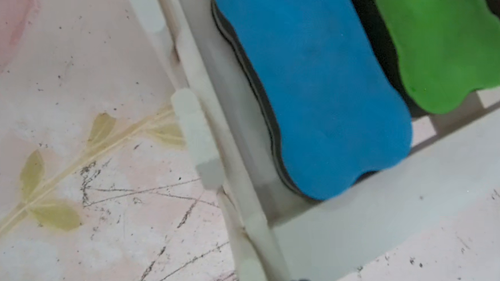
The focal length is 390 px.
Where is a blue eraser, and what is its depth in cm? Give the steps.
Pixel: (284, 10)
Endpoints: (253, 85), (366, 37)
Apparent span = √((366 - 253)² + (85 - 37)²) = 123 px
Real span ≈ 3.3 cm
Distance from the camera = focal length · real span / apparent span = 390 · 3.3 / 123 = 10.5 cm
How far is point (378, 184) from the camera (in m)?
0.109
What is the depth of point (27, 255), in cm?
22.1
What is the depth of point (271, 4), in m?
0.103
